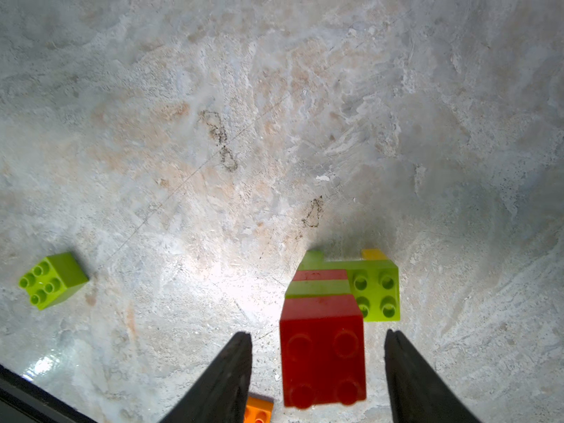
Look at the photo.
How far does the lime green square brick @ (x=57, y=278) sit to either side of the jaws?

0.219 m to the left, roughly.

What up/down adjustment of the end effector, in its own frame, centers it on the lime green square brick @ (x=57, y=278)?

It's 0.050 m down.

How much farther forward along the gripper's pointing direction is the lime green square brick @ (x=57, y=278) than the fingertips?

About 0.090 m, forward only.

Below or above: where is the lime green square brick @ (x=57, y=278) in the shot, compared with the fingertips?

The lime green square brick @ (x=57, y=278) appears above the fingertips in the shot.

